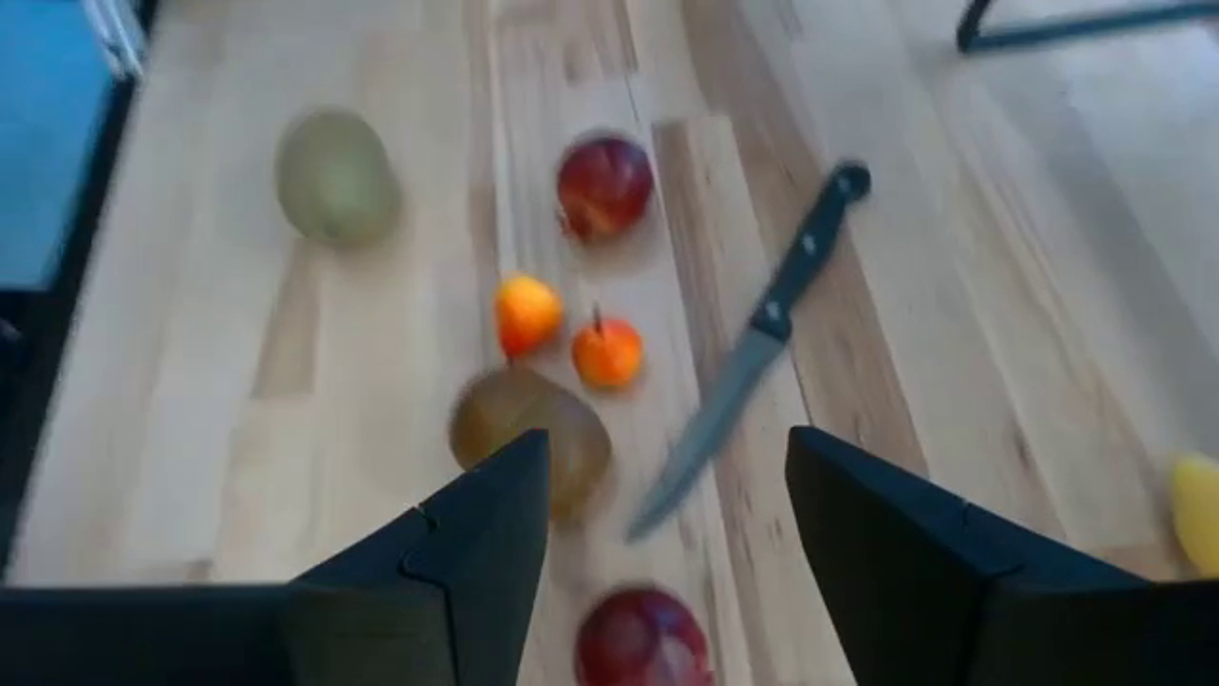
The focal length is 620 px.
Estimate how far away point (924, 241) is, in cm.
30.1
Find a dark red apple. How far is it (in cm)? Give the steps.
Pixel: (606, 181)
Endpoints: (606, 134), (606, 237)
Size in pixels = 237 - 134 = 103 px
Actual size: about 4.8 cm
Distance = focal length * actual size / size in pixels = 620 * 4.8 / 103 = 28.9 cm
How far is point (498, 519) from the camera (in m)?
0.072
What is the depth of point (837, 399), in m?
0.273
